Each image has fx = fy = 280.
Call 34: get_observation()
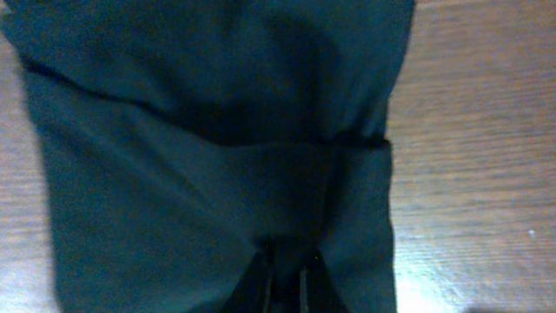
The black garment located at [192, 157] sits 12.9 cm from the camera.
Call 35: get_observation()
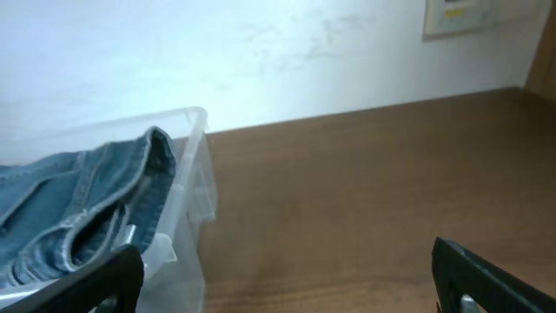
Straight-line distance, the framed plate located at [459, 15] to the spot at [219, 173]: 55.1 cm.
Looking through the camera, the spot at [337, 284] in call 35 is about 29.3 cm away.
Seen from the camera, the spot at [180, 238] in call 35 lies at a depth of 22.5 cm.
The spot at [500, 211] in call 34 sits 12.6 cm from the camera.
